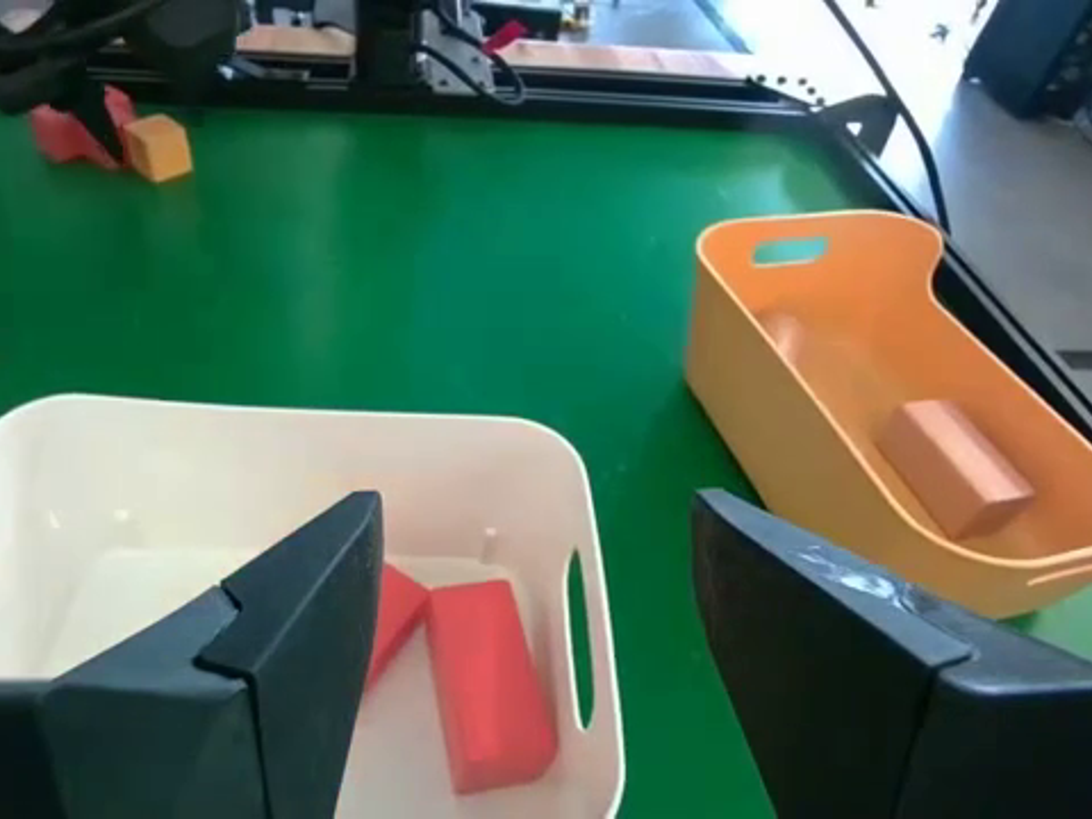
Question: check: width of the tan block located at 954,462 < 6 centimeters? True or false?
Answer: True.

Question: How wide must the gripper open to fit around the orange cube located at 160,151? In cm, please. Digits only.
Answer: 3.9

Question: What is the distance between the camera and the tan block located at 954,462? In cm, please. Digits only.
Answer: 32.6

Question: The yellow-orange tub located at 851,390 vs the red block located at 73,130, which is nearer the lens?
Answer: yellow-orange tub

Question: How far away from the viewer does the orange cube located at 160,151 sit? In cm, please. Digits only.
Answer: 47.9

